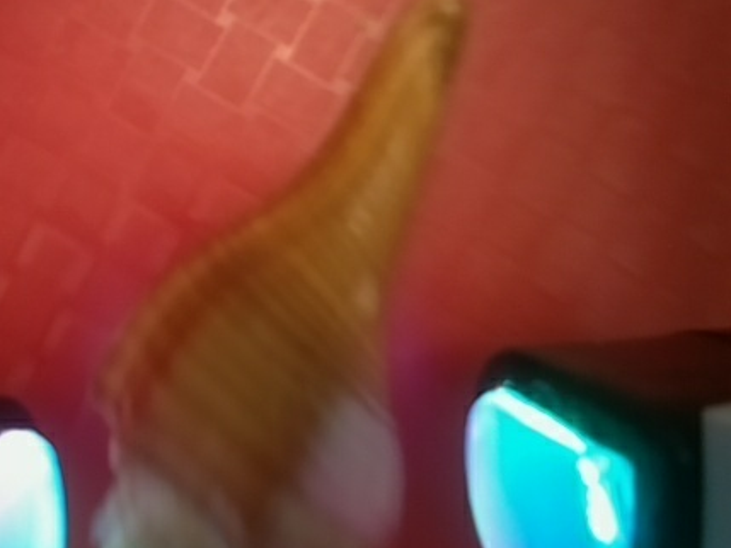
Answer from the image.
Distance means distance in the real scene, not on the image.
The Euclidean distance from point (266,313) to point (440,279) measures 2.4 cm.
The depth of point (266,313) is 7.3 cm.
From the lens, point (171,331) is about 7.2 cm away.
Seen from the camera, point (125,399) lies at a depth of 7.2 cm.
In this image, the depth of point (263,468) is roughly 7.5 cm.
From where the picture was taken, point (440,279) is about 7.8 cm away.
